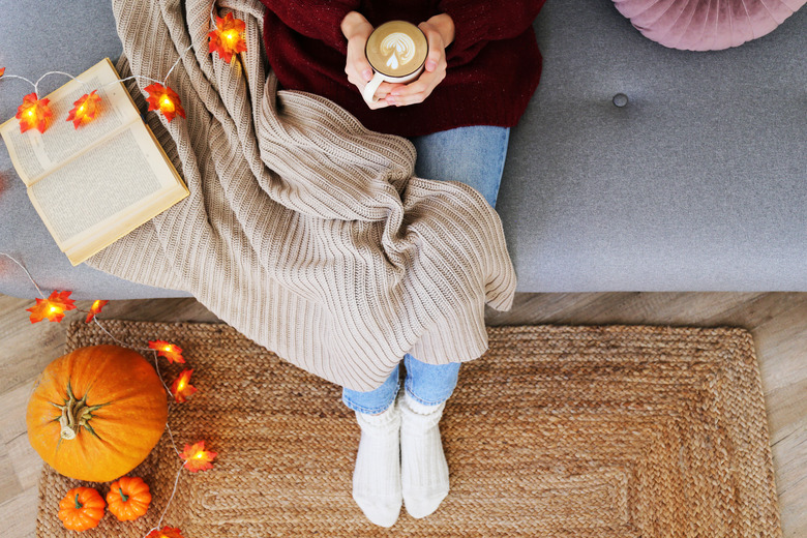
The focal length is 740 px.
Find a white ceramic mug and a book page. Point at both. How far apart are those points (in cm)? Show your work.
White ceramic mug: at (394, 55), depth ≈ 93.1 cm
Book page: at (101, 184), depth ≈ 113.4 cm
Gap across the image ≈ 47.4 cm
Depth gap = 113.4 - 93.1 = 20.3 cm
Total distance = √(gap across the image² + depth gap²) = √(47.4² + 20.3²) = 51.6 cm
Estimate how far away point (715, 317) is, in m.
1.516
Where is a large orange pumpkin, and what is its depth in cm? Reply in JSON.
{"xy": [96, 413], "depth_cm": 128.1}
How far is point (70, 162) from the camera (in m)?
1.152
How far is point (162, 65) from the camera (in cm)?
115.9
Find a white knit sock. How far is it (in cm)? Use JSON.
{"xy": [422, 457], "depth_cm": 136.8}
